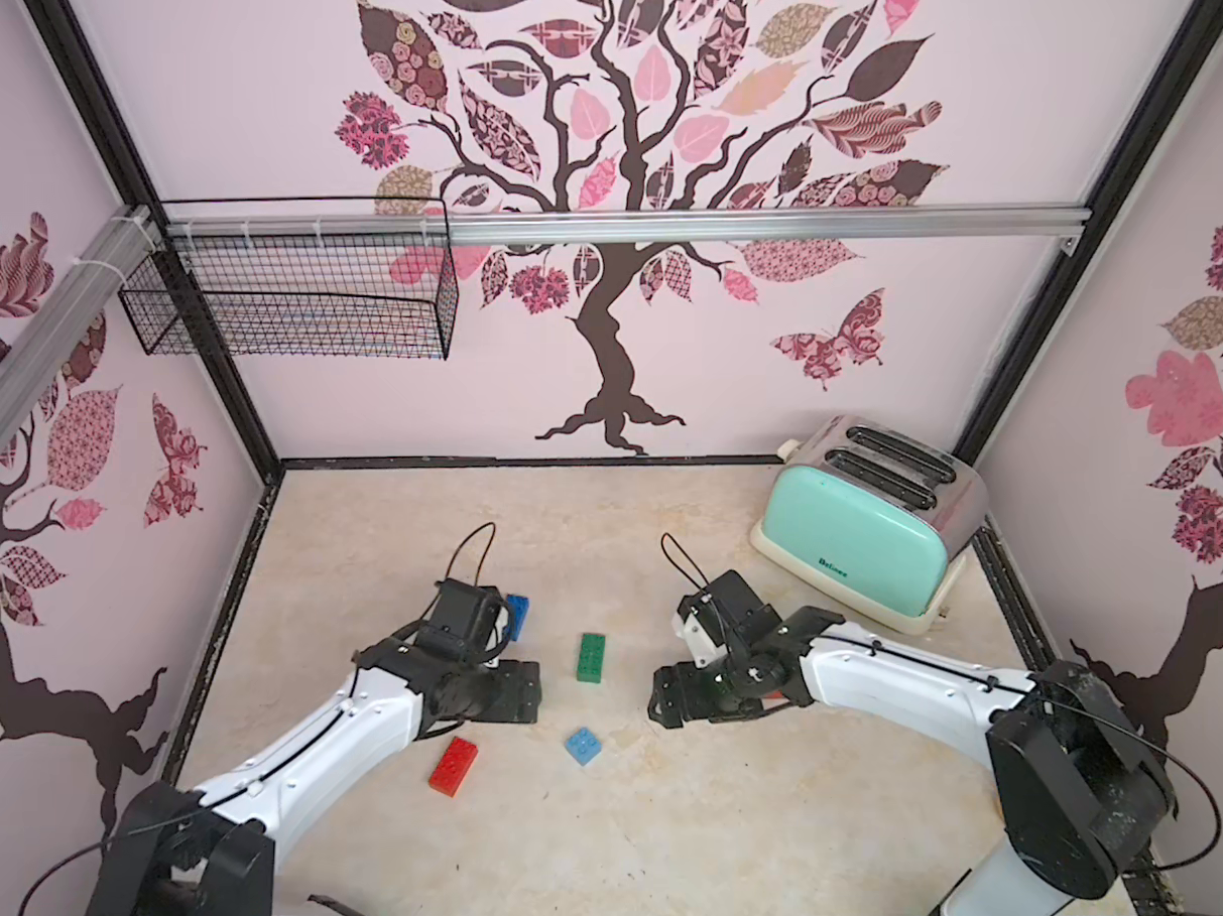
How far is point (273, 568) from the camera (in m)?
1.089
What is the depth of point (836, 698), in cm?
62.4
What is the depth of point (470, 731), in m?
0.936
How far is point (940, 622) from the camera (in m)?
1.009
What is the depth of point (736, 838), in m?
0.855
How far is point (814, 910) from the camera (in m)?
0.806
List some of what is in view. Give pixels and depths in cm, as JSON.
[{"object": "red lego brick", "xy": [449, 774], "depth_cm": 88.0}, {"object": "long green lego brick", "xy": [592, 651], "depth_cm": 99.1}, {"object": "mint green toaster", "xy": [884, 522], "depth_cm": 92.5}]
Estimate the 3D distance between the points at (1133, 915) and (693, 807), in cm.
48.7
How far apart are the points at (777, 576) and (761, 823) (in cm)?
36.3
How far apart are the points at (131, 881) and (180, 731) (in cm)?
62.9
